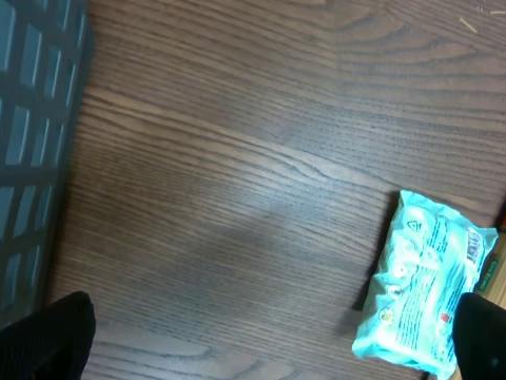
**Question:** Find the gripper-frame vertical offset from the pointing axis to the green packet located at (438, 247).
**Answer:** The gripper should go 2.9 inches down.

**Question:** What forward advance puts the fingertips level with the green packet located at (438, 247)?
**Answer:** Around 5.3 inches to go.

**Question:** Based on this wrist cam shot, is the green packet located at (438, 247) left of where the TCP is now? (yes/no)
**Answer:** no

